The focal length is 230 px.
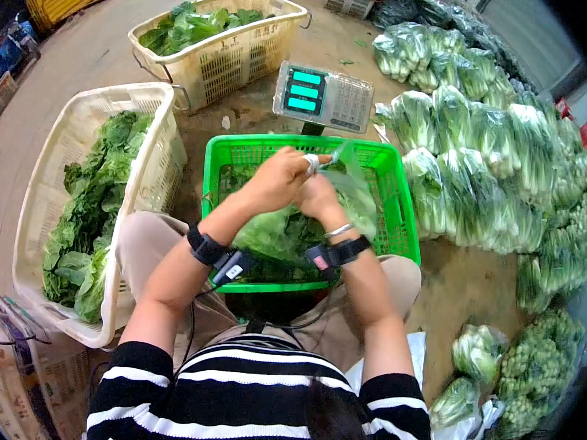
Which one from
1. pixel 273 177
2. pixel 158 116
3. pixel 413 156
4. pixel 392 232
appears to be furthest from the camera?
pixel 413 156

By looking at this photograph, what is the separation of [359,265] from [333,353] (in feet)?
0.661

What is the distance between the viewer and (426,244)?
3.042 feet

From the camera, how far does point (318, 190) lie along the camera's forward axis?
0.381 m

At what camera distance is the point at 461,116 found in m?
0.686

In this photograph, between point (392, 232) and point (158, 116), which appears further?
point (392, 232)

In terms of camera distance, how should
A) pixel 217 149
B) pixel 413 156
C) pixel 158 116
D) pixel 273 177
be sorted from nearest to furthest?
pixel 273 177
pixel 158 116
pixel 217 149
pixel 413 156

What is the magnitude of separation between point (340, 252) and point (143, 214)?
344 mm

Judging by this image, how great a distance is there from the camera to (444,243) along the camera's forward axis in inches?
37.11

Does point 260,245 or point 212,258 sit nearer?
point 212,258

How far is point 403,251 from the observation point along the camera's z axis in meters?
0.643

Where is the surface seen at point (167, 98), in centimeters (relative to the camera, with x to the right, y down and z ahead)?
(-30.9, -30.8, 43.8)

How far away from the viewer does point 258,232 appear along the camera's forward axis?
47.6cm

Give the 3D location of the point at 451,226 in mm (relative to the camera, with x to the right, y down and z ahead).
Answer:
(597, 24, 693)

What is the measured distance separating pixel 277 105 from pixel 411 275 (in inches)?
18.54

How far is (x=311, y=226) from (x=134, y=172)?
0.392 m

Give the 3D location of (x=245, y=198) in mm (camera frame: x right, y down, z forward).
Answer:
(-61, -28, 283)

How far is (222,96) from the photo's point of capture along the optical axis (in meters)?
0.844

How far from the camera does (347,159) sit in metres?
0.480

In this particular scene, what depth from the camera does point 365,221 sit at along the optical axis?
0.514 meters

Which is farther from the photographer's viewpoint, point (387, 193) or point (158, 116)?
point (387, 193)

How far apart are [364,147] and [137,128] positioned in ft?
2.325

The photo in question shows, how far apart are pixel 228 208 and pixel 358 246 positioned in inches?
8.03
